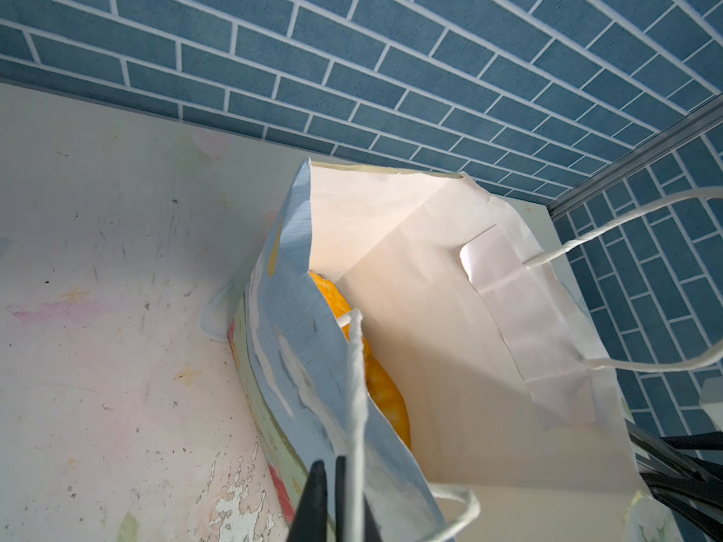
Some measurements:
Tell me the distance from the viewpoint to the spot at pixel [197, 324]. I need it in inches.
13.0 inches.
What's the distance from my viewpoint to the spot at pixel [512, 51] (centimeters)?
48.1 centimeters.
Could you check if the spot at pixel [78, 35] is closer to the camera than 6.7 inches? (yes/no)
No.
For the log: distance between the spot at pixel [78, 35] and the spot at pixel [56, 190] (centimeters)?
17.4 centimeters.
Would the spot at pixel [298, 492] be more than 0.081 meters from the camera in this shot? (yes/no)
Yes.
